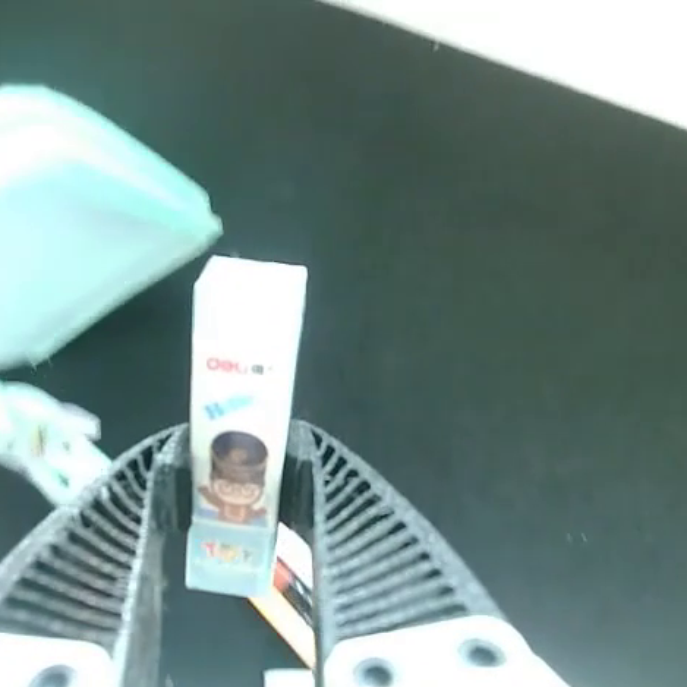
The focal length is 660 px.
Tell me the distance from the camera to the small box.
Roughly 0.117 m from the viewpoint.
Set the gripper width for the small box: how wide is it?
Just about 0.018 m.
